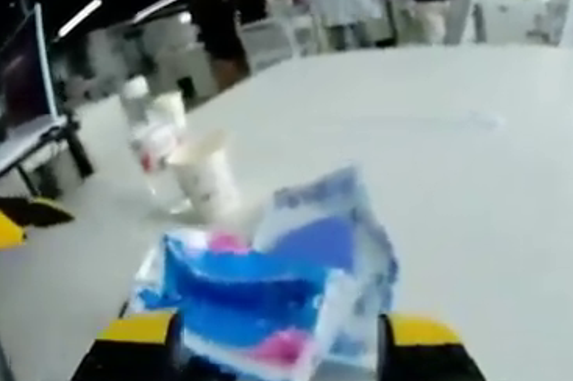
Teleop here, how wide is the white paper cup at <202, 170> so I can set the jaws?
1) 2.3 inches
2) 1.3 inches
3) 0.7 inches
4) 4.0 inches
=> 1
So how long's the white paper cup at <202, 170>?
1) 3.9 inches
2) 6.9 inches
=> 1
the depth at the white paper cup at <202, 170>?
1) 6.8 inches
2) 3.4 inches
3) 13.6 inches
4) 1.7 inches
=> 3
